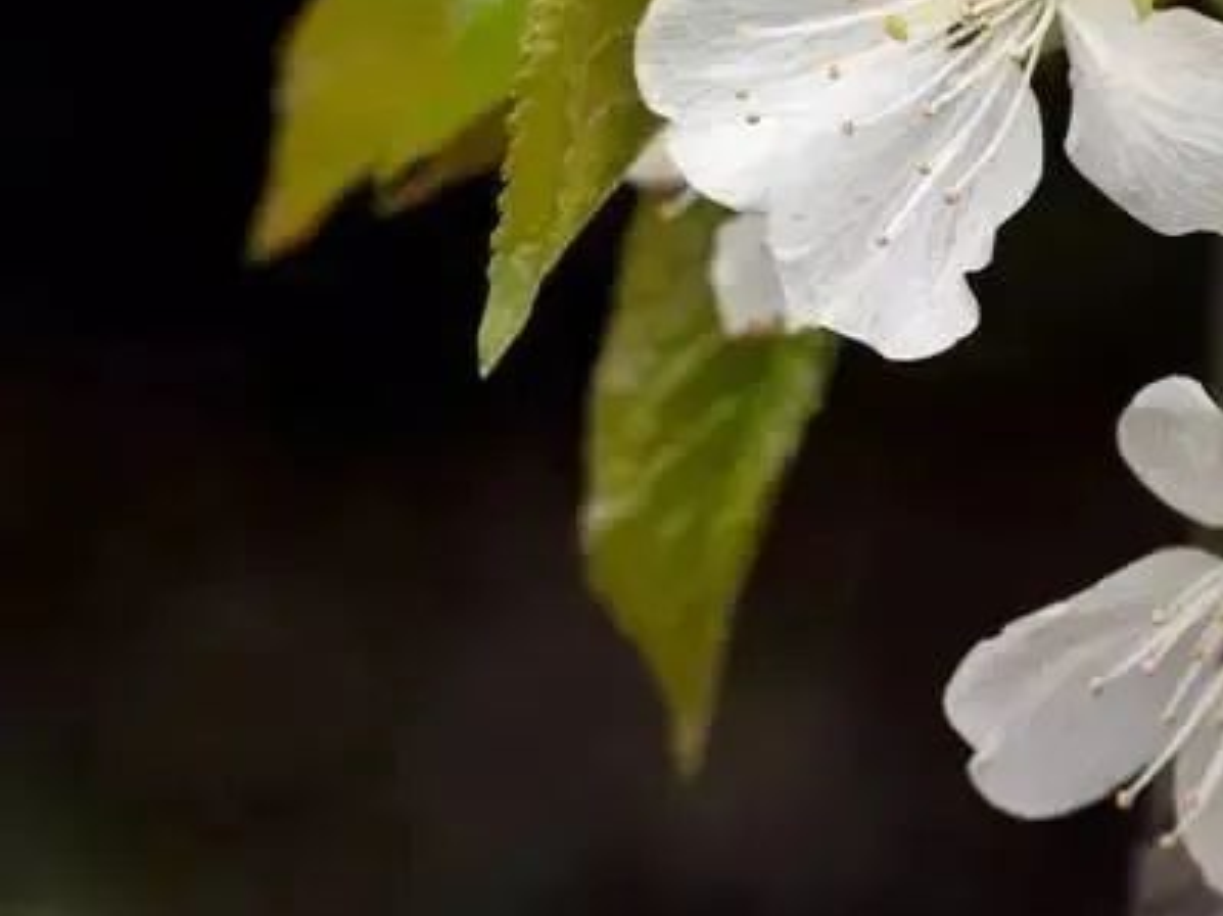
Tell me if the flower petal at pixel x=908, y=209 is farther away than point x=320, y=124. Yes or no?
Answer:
no
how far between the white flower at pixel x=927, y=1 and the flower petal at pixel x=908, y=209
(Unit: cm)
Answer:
roughly 1.1 cm
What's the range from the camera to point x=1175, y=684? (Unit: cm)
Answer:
roughly 23.6 cm
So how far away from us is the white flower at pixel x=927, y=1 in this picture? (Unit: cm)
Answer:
roughly 22.2 cm
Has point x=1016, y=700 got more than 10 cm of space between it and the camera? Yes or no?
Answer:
yes
